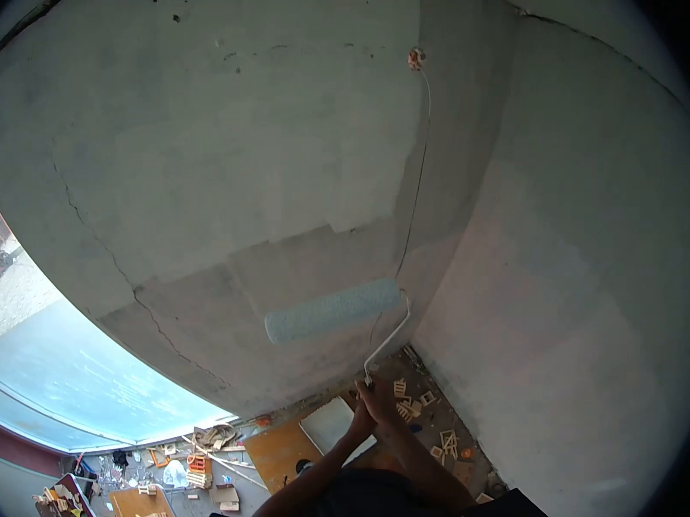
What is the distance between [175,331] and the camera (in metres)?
0.76

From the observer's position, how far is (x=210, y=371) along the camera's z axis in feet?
3.48

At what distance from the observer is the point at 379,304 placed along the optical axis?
0.43 m

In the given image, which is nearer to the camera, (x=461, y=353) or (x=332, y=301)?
(x=332, y=301)

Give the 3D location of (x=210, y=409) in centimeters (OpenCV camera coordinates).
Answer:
(-92.8, 108.1, 147.6)

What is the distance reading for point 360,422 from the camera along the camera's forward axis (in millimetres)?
495

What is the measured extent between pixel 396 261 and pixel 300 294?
0.46m

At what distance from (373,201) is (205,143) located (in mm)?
548

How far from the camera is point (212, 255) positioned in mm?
646

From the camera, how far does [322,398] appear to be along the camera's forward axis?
6.822 ft

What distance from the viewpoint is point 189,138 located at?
41.0 centimetres

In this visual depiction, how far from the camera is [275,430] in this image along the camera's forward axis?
121.2cm

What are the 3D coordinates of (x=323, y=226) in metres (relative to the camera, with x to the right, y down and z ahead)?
(-0.064, -0.098, 0.801)

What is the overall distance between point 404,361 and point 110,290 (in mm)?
2428

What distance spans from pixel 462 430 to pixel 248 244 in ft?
8.14

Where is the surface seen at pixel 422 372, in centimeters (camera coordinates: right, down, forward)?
(76.3, 109.4, 231.0)

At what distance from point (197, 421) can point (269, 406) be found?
63.8 centimetres

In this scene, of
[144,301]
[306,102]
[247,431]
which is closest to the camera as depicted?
[306,102]

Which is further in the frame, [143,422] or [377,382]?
[143,422]

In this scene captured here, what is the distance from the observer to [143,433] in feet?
4.43

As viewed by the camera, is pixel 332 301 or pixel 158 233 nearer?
pixel 332 301

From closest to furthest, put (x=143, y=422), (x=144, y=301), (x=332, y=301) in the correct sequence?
(x=332, y=301), (x=144, y=301), (x=143, y=422)

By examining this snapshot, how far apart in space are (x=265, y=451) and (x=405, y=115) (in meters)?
1.64
